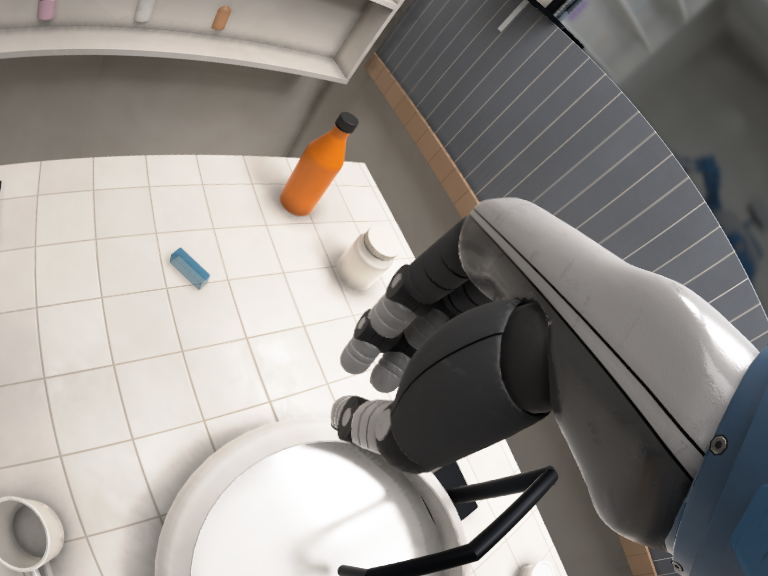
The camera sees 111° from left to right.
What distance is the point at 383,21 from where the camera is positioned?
1096mm

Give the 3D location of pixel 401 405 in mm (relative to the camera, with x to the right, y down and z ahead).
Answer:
(6, 39, 129)

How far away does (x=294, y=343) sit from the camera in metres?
0.599

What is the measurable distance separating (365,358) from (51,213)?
568 mm

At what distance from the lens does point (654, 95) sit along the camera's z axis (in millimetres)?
706

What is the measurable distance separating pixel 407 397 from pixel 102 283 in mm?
530

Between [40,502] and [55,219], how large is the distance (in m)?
0.403

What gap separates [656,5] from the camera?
2.067ft

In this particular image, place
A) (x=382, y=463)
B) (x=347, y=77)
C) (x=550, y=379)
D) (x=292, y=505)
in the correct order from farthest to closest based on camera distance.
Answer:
(x=347, y=77), (x=382, y=463), (x=292, y=505), (x=550, y=379)

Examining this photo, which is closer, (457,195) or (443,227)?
(457,195)

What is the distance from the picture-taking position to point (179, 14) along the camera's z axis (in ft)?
2.862

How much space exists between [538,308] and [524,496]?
1.286 ft

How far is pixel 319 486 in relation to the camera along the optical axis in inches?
19.29

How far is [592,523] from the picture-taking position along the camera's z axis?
954mm

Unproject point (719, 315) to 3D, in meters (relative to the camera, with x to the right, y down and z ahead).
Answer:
(0.077, 0.006, 0.068)

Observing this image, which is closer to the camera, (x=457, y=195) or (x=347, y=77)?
(x=457, y=195)

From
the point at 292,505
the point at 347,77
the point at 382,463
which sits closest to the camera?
the point at 292,505

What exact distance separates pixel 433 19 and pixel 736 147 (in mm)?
930

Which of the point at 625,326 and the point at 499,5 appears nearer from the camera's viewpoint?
the point at 625,326

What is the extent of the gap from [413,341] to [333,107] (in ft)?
5.345

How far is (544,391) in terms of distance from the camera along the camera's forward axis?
9.4 centimetres

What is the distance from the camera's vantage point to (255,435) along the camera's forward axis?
1.401 feet

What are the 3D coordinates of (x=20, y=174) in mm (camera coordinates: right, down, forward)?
(-595, -186, 439)
